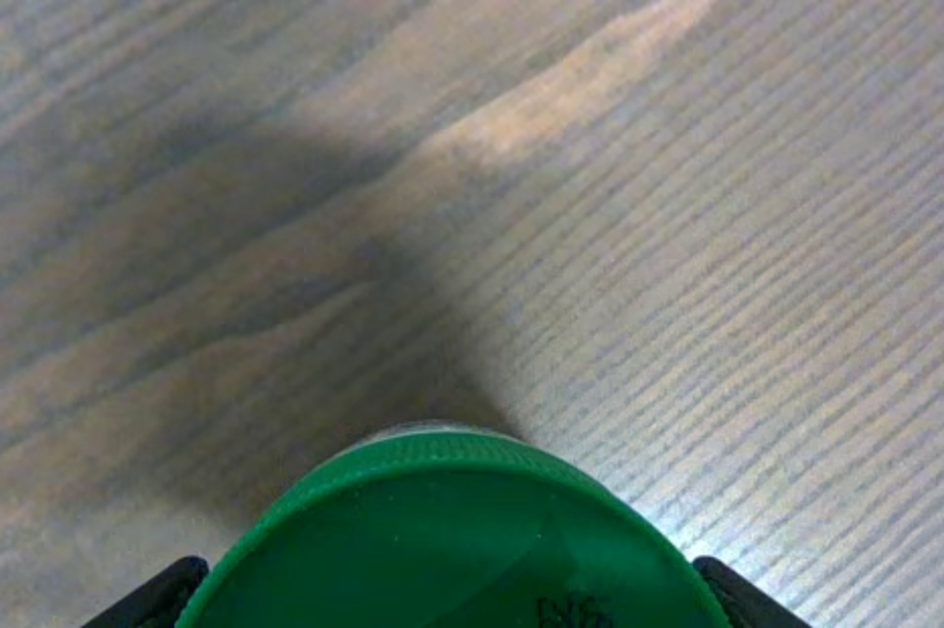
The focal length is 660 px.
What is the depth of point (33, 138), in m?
0.15
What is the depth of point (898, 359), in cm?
15.8
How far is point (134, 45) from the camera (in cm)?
15.5
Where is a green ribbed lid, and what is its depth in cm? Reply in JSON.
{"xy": [448, 590], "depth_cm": 7.7}
